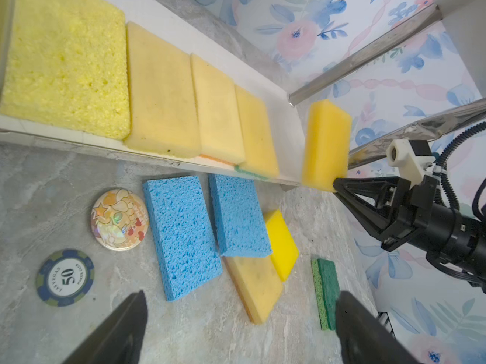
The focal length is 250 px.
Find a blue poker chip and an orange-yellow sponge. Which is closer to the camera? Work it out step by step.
Blue poker chip: pixel (65, 276), depth ≈ 20.1 cm
Orange-yellow sponge: pixel (328, 119), depth ≈ 35.9 cm
Comparison: 20.1 < 35.9
Closer: blue poker chip
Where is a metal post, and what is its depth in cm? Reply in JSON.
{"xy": [429, 15], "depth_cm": 38.6}
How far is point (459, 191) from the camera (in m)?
0.65
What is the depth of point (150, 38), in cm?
24.6
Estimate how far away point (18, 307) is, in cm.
17.6
